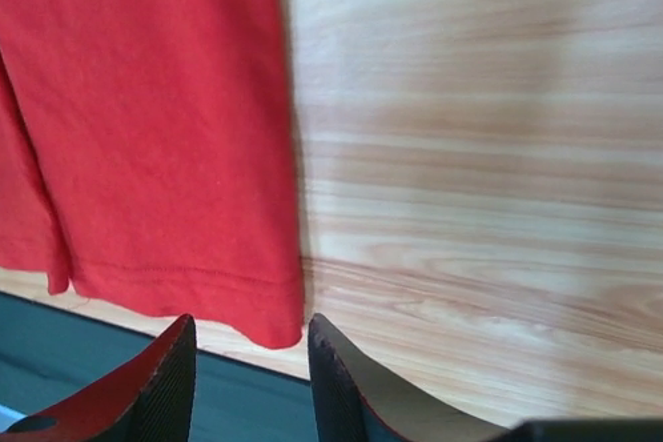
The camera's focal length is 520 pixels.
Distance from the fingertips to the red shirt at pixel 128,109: 4.0 inches.
